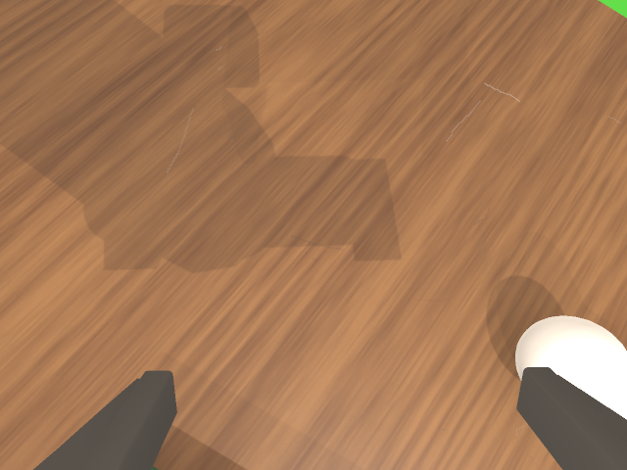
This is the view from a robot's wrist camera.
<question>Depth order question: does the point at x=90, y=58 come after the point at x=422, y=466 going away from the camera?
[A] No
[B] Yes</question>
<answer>B</answer>
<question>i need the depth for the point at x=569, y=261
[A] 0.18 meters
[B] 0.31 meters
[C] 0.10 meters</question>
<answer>A</answer>
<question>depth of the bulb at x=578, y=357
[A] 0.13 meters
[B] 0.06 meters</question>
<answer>A</answer>
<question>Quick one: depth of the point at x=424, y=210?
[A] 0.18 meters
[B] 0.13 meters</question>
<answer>A</answer>
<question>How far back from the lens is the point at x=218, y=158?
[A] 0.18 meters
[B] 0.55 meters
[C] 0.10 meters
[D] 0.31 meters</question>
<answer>A</answer>
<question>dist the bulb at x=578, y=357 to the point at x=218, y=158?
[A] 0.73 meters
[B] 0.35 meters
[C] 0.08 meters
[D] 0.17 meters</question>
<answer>D</answer>
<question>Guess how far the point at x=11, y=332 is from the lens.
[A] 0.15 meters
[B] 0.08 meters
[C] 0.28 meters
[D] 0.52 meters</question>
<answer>A</answer>
